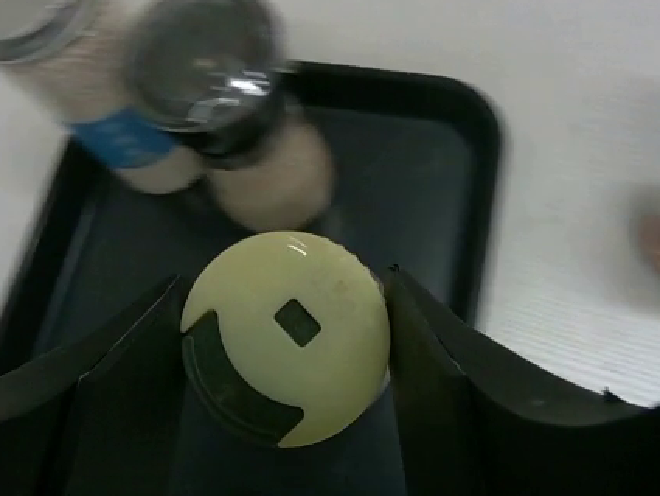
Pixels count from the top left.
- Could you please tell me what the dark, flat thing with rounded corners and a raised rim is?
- A black tray
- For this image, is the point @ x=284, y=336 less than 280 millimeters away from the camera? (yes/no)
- yes
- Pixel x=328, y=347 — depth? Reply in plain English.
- Pixel x=328, y=347 appears at a camera distance of 129 millimeters.
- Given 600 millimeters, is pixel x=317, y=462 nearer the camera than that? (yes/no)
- yes
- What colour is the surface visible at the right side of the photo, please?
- White or off-white
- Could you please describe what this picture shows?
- A dark gripper holds a round, pale yellow object with dark green markings above a black tray, with two blurry containers standing at the upper left.
